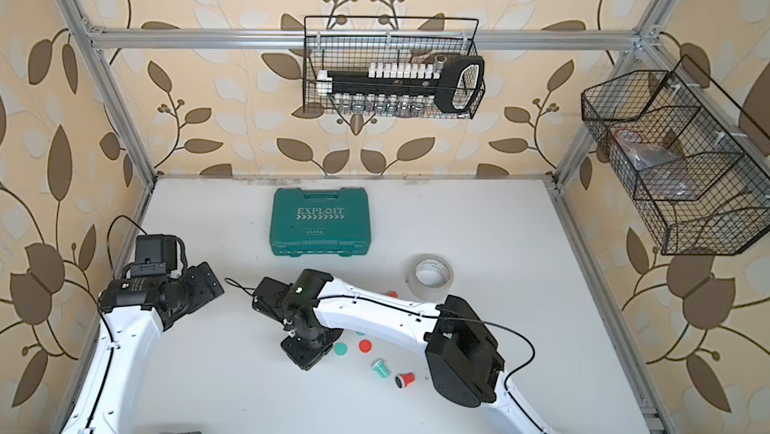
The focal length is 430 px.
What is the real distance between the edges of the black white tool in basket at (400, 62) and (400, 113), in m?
0.105
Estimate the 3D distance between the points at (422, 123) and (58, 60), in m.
0.841
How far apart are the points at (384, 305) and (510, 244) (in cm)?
62.7
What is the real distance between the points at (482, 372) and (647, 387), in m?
0.604
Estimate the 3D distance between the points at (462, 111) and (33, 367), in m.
0.972
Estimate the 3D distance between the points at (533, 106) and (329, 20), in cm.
55.6
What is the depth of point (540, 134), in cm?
114.6
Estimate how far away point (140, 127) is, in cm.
113.5
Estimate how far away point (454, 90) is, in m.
0.860
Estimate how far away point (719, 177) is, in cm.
71.6
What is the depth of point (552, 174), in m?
1.262
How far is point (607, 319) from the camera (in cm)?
97.6
